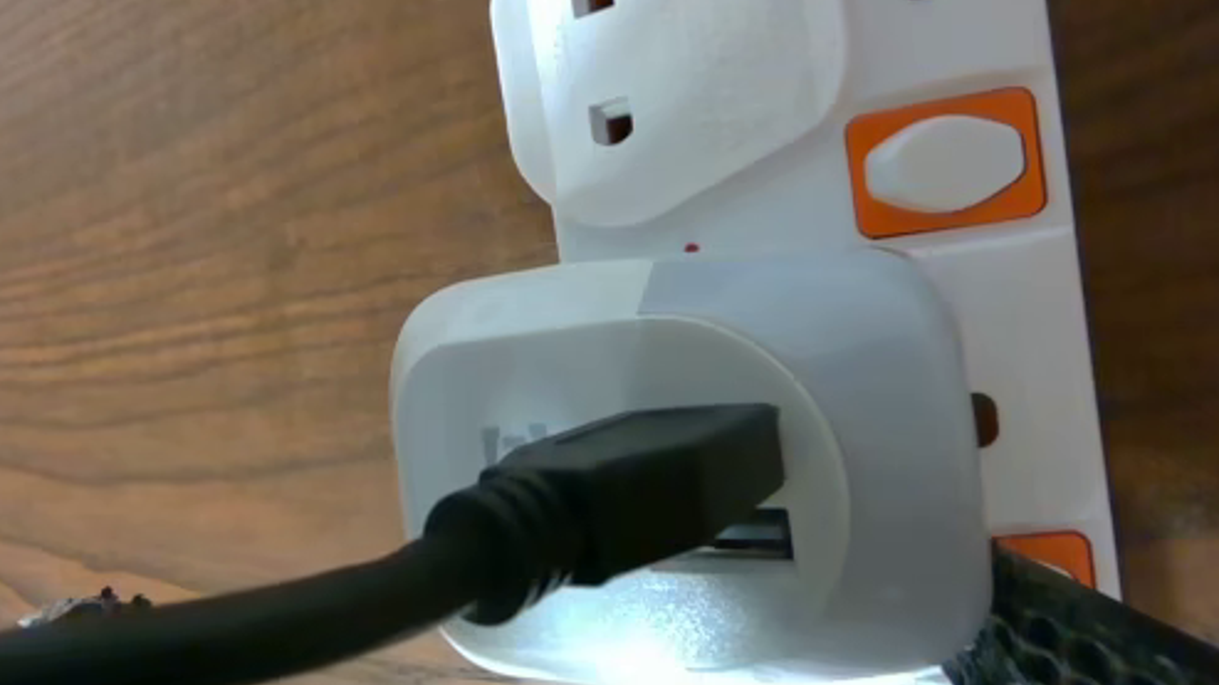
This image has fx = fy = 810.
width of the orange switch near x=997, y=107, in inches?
Around 0.6 in.
